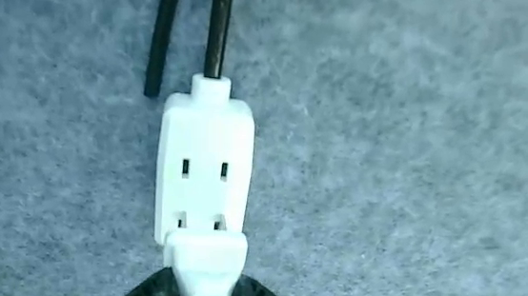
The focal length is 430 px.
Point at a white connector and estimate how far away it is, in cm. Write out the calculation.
Location: (207, 137)
Opposite edges: (156, 215), (243, 220)
Span in the image = √((243 − 156)² + (220 − 215)²) = 87 px
Physical span ≈ 2.7 cm
Distance from the camera = focal length × physical span ÷ span in the image = 430 × 2.7 ÷ 87 = 13.3 cm
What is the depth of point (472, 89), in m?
0.138
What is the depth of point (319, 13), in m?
0.126
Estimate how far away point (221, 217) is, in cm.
13.3
